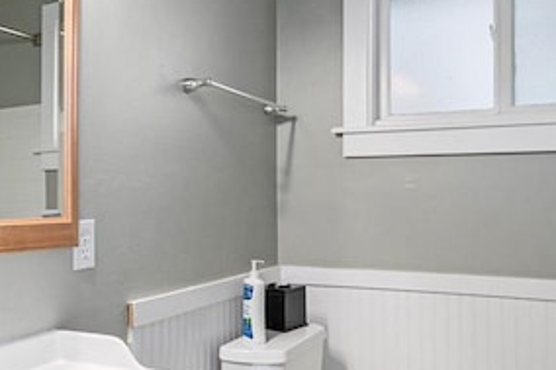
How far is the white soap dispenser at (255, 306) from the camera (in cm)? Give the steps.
Endpoints: (254, 259), (256, 343)
Actual size ≈ 27.1 cm
Apparent size = √((256 - 254)² + (343 - 259)²) = 84 px
Focal length ≈ 600 px
Depth = focal length · actual size / apparent size = 600 · 27.1 / 84 = 193.6 cm
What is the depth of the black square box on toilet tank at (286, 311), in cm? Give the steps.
Endpoints: (286, 283), (286, 332)
Actual size ≈ 16.6 cm
Apparent size = 332 - 283 = 49 px
Depth = focal length · actual size / apparent size = 600 · 16.6 / 49 = 203.3 cm
